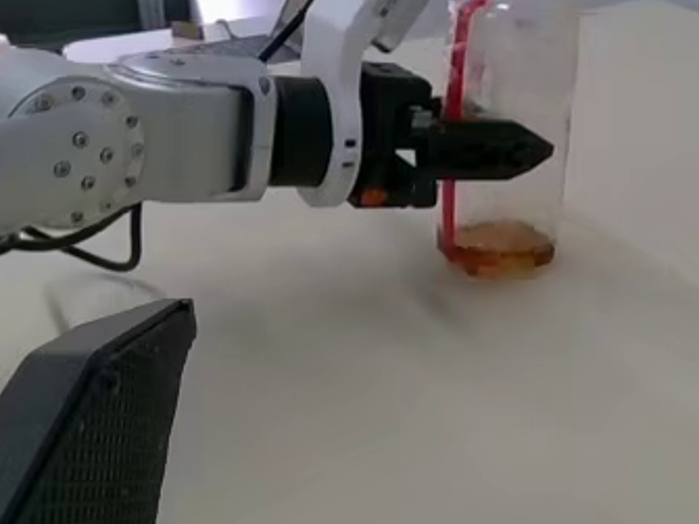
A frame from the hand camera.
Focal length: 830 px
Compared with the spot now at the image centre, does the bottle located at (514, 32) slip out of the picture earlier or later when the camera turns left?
earlier
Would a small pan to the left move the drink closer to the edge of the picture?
yes
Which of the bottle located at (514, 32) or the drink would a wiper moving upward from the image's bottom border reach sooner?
the drink
